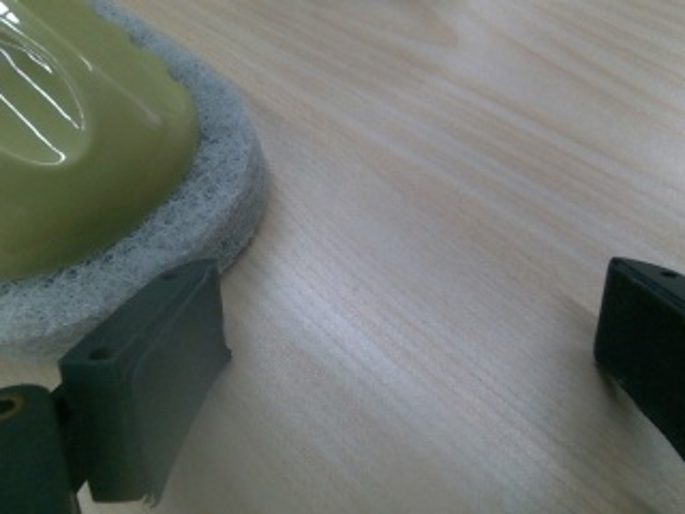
What's the depth to the surface at (579, 37) (centimetres)? A rough figure will do.
Answer:
15
I'm wondering how far the surface at (579, 37) is from the surface at (88, 298). (in centimetres) A rough figure will do.
Answer:
16
Which one is more in the foreground, the surface at (11, 208) or the surface at (521, 322)?
Answer:
surface at (11, 208)
Please tell me the depth of the surface at (20, 114) as seen from the camera. (in centimetres) A rough figure will do.
Answer:
8
What is the distance between the camera and the surface at (93, 178) (centimetres)? A rough figure will do.
Answer:
9
Would you say the surface at (215, 324) sits under 20 cm away from the camera?
Answer:
Yes.
Tell me how far into the scene the surface at (88, 298) sits, measured from the camera. (in centimetres) A rough figure will do.
Answer:
9
